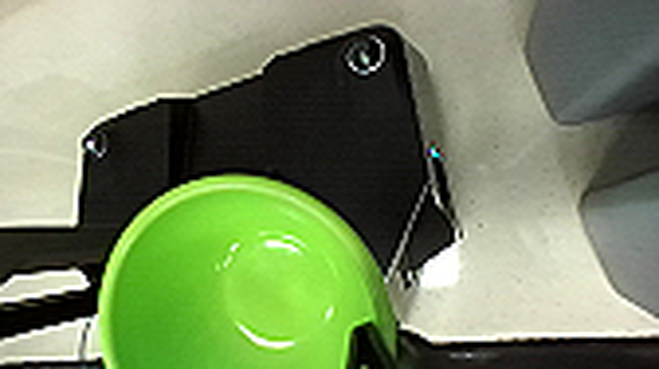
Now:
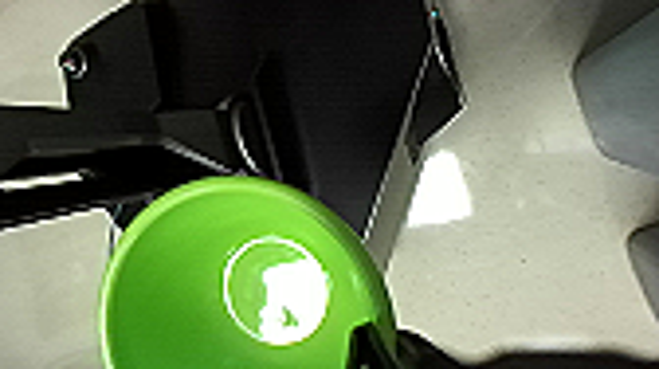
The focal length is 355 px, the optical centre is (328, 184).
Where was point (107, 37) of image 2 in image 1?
[133, 127]
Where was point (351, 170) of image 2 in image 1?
hidden
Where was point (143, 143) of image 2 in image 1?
hidden
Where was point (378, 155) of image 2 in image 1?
hidden
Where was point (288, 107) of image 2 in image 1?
hidden
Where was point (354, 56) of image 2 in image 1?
[354, 182]
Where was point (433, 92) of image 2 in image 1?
[426, 225]
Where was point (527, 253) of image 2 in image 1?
out of view
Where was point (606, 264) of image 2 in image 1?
out of view
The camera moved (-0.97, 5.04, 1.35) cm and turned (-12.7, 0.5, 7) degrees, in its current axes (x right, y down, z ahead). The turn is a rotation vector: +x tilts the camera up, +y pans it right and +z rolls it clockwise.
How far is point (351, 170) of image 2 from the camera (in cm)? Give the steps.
In image 1: hidden, so can't triangulate
Estimated depth ~ 44.0 cm
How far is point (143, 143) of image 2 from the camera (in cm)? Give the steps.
In image 1: hidden, so can't triangulate
Estimated depth ~ 32.5 cm
